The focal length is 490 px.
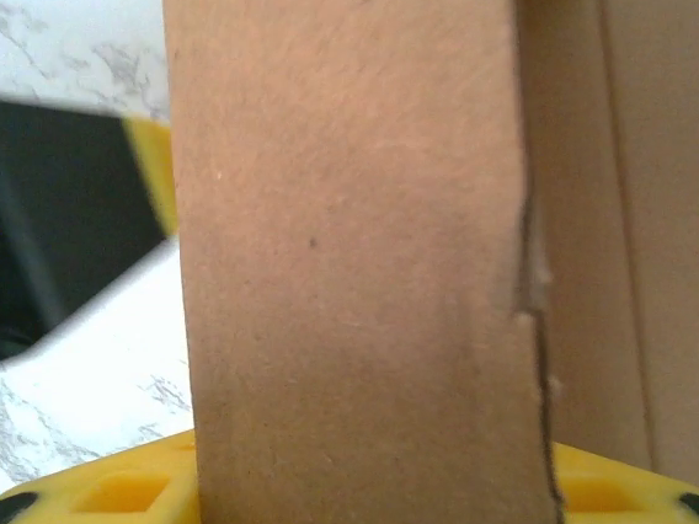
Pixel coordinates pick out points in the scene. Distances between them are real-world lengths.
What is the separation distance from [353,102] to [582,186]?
159 mm

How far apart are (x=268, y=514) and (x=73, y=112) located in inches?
4.20

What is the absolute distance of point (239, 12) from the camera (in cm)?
6.0

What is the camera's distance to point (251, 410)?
62 millimetres

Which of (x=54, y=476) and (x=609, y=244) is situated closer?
(x=54, y=476)

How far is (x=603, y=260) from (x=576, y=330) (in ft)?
0.095

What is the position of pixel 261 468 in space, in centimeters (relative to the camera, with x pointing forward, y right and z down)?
(6.2, -1.1, 2.6)

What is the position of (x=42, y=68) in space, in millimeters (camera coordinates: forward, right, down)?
(296, -188, -119)

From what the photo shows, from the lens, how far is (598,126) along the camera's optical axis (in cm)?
18.3

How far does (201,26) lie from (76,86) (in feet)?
0.900

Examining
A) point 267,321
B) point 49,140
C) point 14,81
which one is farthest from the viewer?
point 14,81

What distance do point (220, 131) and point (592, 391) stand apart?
0.585 feet

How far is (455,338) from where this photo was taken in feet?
0.173

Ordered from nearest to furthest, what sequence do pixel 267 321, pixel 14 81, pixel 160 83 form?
pixel 267 321 → pixel 160 83 → pixel 14 81

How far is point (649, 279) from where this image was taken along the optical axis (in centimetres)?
17.8

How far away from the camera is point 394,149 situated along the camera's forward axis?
0.177 feet

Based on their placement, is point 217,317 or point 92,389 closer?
point 217,317

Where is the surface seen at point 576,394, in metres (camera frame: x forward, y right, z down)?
(0.187, 0.089, 0.052)

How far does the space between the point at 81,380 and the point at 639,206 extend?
30.0 cm

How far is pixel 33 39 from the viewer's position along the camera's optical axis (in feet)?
0.980

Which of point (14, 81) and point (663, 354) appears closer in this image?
point (663, 354)

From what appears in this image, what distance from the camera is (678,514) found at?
2.30 inches

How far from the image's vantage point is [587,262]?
0.185 meters
